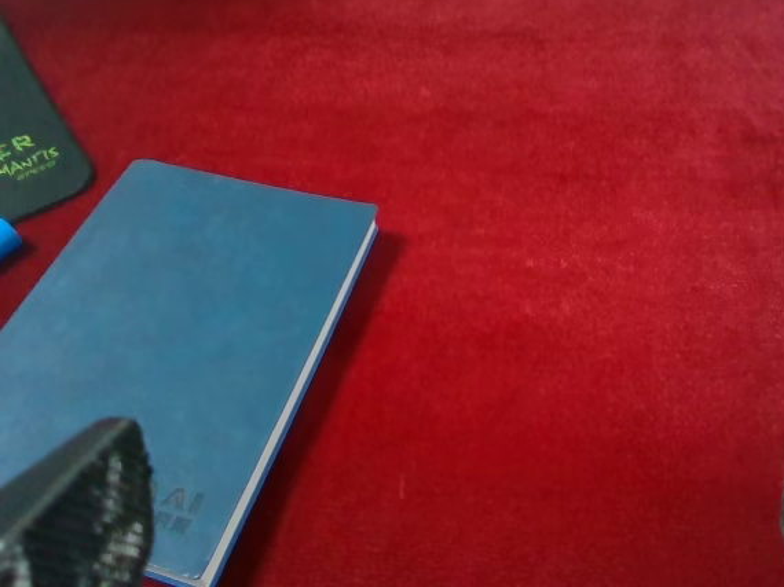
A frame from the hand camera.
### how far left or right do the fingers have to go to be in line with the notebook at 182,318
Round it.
12 centimetres to the left

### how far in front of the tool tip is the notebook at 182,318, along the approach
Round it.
About 28 centimetres

